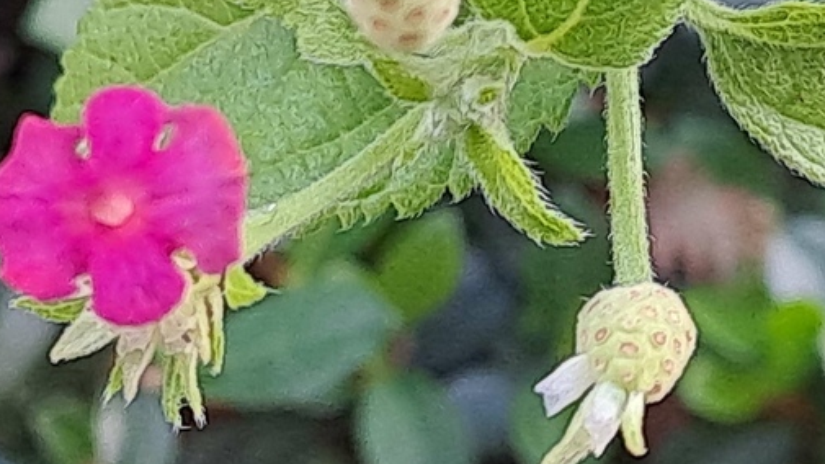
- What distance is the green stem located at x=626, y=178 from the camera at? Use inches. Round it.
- The green stem located at x=626, y=178 sits about 5 in away.
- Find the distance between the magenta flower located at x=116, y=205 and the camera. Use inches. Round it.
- Approximately 4 in.
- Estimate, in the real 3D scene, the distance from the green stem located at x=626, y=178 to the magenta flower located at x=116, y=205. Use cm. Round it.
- Roughly 3 cm in a straight line.
